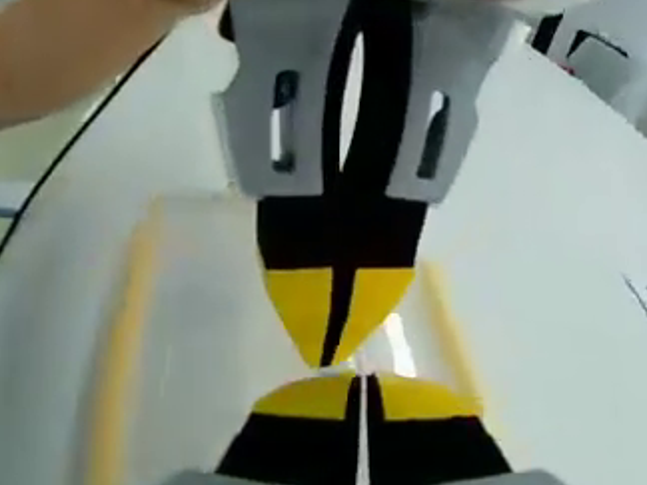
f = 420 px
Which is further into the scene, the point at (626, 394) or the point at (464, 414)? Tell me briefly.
It would be the point at (626, 394).
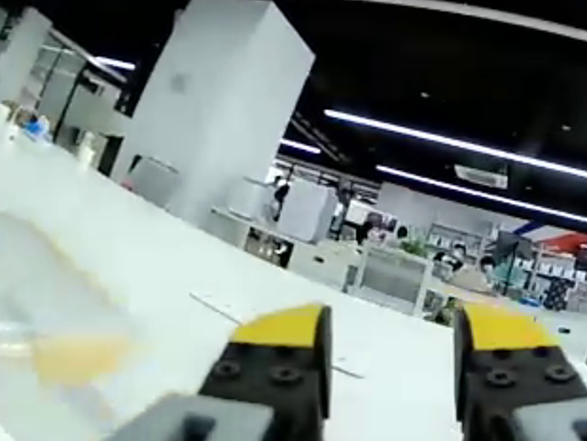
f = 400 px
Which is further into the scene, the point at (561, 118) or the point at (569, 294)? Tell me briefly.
It would be the point at (561, 118).
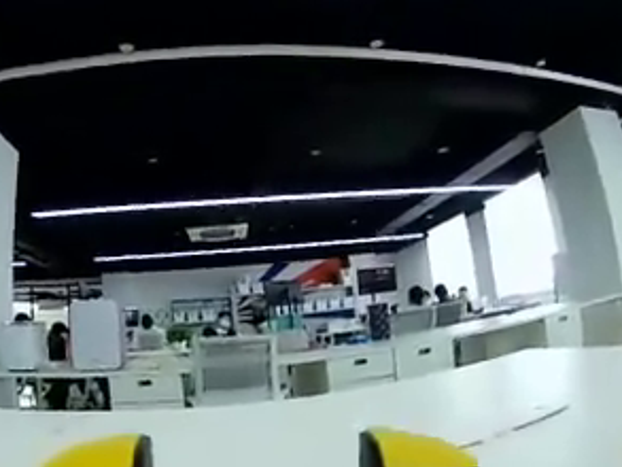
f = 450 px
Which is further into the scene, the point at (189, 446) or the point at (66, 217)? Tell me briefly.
It would be the point at (66, 217).
